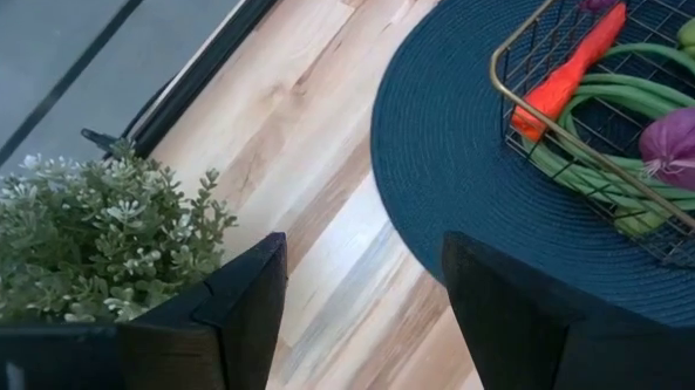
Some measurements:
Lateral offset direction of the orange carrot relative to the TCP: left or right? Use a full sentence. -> In this image, the orange carrot sits on the gripper's right.
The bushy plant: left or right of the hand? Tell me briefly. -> Measured against the claw, the bushy plant lies left.
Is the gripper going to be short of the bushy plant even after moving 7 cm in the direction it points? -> Yes.
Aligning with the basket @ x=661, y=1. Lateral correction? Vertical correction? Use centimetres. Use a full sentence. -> Aiming the tool tip at the basket without moving forward requires 30.6 cm right and 9.6 cm up.
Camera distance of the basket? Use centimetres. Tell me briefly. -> The basket sits 35.8 cm from the camera.
